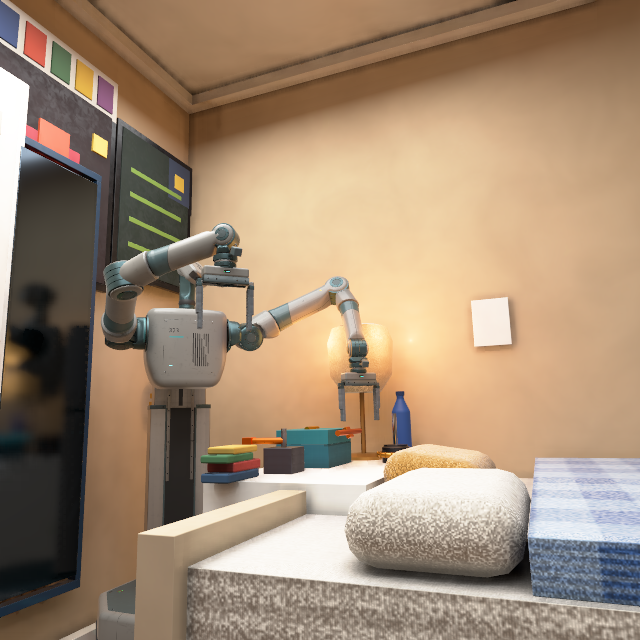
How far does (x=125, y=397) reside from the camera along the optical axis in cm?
240.1

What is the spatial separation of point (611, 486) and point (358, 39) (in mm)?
2299

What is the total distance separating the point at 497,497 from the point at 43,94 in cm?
214.7

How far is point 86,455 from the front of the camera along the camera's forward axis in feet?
6.76

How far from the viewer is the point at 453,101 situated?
2.48m

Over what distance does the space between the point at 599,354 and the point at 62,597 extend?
2265 mm

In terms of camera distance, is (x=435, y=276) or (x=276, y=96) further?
(x=276, y=96)

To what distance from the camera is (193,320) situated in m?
2.00

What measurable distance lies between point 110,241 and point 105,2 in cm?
106.3

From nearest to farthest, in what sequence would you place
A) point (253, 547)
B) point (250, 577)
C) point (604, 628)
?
point (604, 628)
point (250, 577)
point (253, 547)

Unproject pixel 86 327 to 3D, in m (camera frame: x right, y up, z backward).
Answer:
(-0.930, -0.030, -2.110)

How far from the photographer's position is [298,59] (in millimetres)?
2750

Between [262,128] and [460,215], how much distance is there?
1203 mm

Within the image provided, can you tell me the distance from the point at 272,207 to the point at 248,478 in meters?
1.60

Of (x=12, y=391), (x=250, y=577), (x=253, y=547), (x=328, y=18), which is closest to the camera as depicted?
(x=250, y=577)

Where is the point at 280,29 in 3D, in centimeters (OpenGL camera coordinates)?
(-18.9, 139.0, -253.4)

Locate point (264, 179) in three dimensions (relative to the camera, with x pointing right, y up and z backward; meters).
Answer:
(-0.294, 0.745, -2.810)

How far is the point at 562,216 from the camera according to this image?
2.21 m

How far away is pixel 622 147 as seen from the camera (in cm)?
216.8

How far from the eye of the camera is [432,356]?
91.66 inches

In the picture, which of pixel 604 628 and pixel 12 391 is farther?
pixel 12 391

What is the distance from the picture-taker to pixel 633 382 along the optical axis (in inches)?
79.66

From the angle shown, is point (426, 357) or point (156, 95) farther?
point (156, 95)
